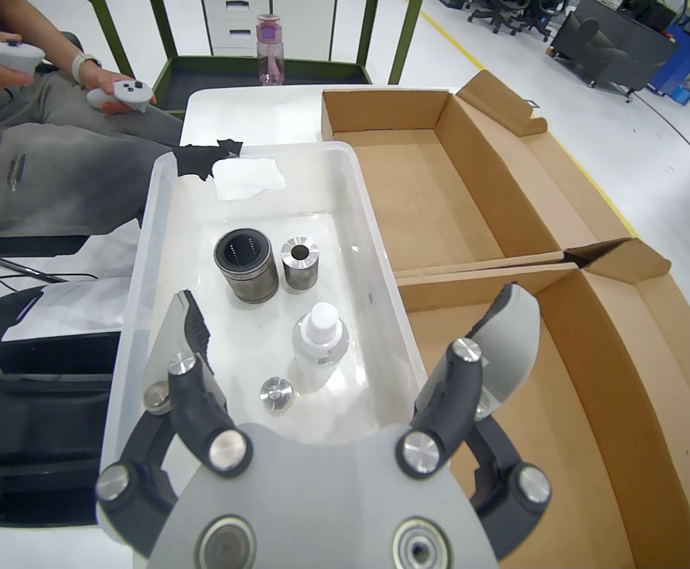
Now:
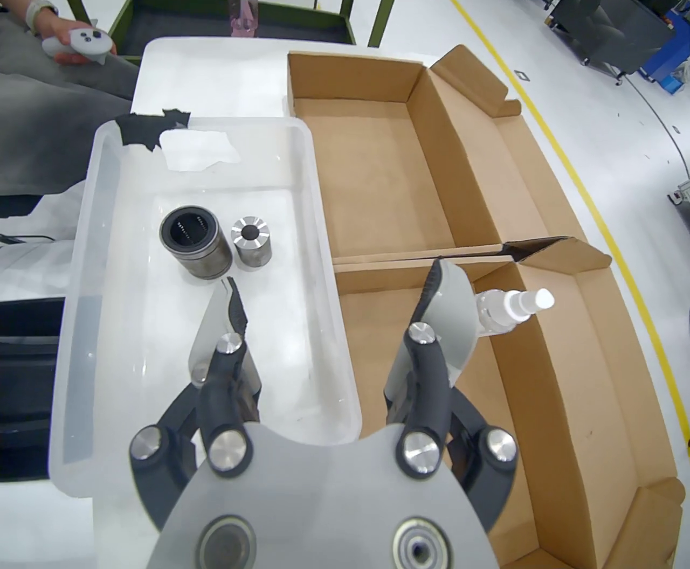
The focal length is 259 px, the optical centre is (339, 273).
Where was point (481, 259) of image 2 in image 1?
[544, 268]
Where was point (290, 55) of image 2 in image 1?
[324, 93]
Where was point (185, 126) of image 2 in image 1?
[237, 155]
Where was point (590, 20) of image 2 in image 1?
[590, 45]
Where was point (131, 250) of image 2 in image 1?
[180, 278]
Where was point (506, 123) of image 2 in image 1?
[535, 140]
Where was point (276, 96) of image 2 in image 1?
[311, 132]
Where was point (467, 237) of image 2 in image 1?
[518, 249]
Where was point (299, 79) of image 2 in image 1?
[334, 114]
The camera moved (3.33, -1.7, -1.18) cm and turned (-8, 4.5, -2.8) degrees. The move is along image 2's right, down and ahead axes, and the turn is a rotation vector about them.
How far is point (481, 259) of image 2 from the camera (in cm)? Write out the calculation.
Match in image 1: (544, 268)
Lens distortion: too large to triangulate
Depth by eye ≈ 27.5 cm
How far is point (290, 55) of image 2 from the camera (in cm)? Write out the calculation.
Match in image 1: (324, 93)
Lens distortion: too large to triangulate
Depth by eye ≈ 34.4 cm
